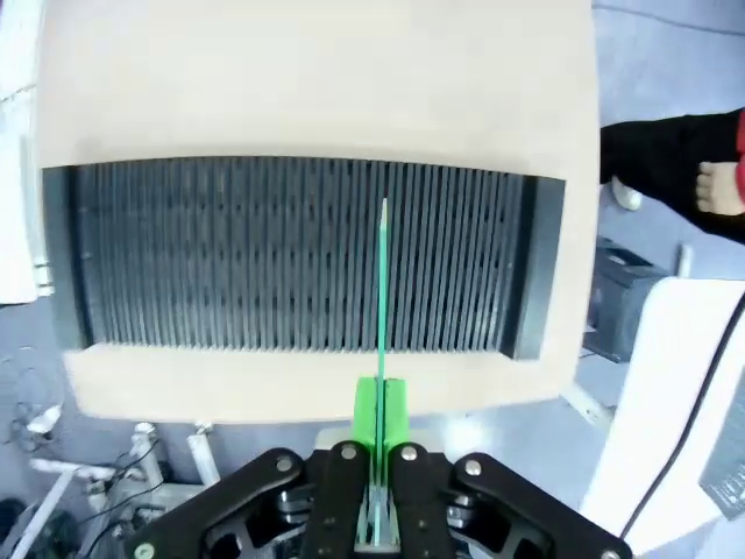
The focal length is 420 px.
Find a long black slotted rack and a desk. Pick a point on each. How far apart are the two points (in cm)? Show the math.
Long black slotted rack: pixel (234, 257), depth ~ 35.4 cm
Desk: pixel (316, 70), depth ~ 33.4 cm
Offset in the image plane ~ 18.2 cm
Depth offset = 35.4 - 33.4 = 2.0 cm
Straight-line distance = sqrt(offset in the image plane**2 + depth offset**2) = sqrt(18.2**2 + 2.0**2) = 18.3 cm
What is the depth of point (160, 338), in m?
0.367
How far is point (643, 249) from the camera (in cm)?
141.7
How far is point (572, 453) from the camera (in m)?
1.704
